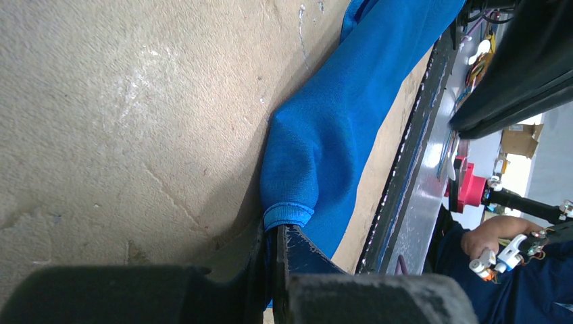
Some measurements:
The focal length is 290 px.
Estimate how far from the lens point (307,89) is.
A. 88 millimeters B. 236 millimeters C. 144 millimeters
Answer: C. 144 millimeters
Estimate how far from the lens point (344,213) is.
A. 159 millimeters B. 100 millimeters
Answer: A. 159 millimeters
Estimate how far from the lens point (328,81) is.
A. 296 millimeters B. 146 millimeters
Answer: B. 146 millimeters
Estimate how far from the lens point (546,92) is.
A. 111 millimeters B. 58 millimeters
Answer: A. 111 millimeters
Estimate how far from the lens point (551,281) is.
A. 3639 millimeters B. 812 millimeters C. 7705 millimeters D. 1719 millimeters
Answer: B. 812 millimeters
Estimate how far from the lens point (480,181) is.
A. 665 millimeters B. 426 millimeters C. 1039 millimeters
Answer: C. 1039 millimeters
